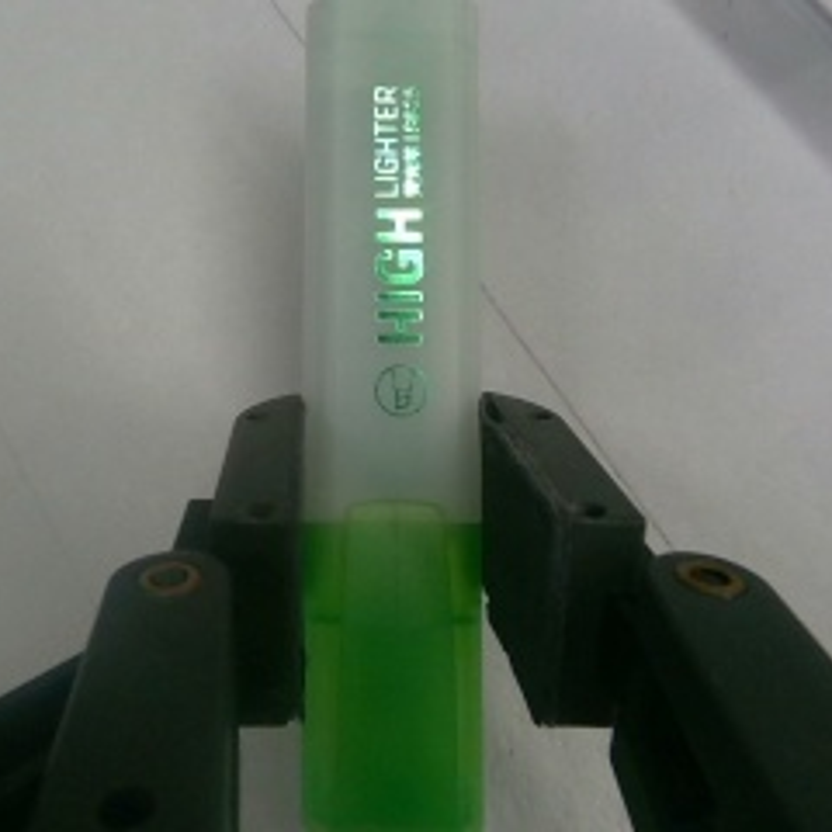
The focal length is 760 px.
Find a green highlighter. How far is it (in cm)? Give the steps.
Pixel: (393, 726)
Edge pixels: (306, 416), (473, 416)
Span in pixels = 473 - 306 = 167 px
Actual span: about 1.9 cm
Distance from the camera = focal length * actual span / span in pixels = 760 * 1.9 / 167 = 8.6 cm
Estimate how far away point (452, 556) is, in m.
0.084
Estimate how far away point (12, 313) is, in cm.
14.7
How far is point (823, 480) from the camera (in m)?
0.135
